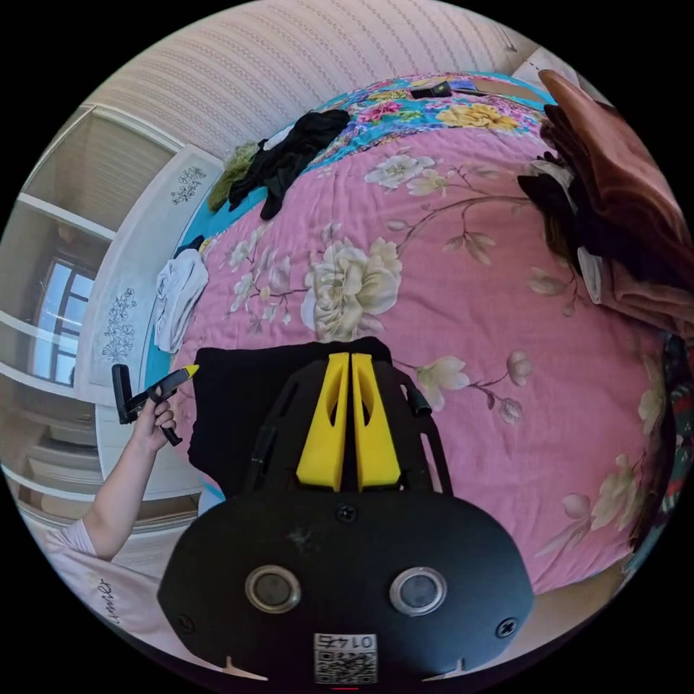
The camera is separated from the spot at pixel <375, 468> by 0.06 m.
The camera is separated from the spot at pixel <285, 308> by 0.30 m.
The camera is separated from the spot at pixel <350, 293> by 0.24 m.
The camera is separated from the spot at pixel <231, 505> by 0.04 m.
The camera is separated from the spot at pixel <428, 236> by 0.20 m.
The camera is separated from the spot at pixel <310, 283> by 0.28 m.
